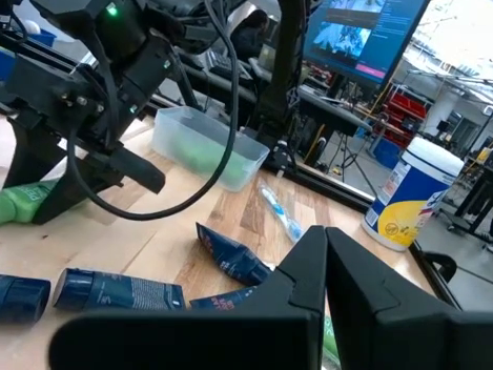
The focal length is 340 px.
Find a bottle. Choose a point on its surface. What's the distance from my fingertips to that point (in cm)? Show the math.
Where the fingertips would meet: pixel (325, 240), depth ≈ 10.9 cm
Bottle: pixel (13, 206), depth ≈ 29.9 cm
Forward = object depth − fingertip depth = 29.9 − 10.9 = 19.0 cm
Right of the fingertips ≈ -25.9 cm
Down from the fingertips ≈ 0.3 cm
Straight-line distance = √(forward² + right² + down²) = √(19.0² + (-25.9)² + 0.3²) = 32.1 cm
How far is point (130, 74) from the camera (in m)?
0.326
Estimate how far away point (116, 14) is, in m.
0.281
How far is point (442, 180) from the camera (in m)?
0.613
